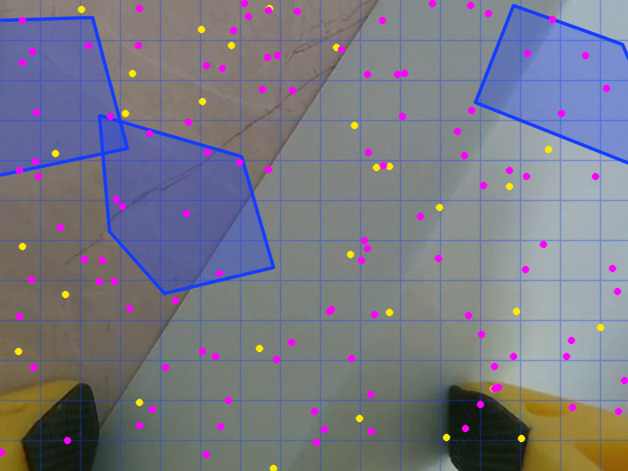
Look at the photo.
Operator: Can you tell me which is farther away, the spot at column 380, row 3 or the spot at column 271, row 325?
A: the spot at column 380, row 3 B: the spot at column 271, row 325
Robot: A
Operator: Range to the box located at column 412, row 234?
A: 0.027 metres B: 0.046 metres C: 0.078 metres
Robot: C
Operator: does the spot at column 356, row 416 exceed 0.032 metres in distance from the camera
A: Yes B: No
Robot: A
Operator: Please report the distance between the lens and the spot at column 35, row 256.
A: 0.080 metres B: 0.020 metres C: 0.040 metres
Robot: A
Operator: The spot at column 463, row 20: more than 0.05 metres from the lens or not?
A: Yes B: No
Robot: A
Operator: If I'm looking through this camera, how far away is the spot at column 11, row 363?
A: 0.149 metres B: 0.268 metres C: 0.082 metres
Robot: C
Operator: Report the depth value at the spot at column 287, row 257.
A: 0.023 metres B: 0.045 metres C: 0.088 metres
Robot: C
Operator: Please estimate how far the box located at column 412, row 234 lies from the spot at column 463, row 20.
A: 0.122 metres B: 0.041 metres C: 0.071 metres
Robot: B
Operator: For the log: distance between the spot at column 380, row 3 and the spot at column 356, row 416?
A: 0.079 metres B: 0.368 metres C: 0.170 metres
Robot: A
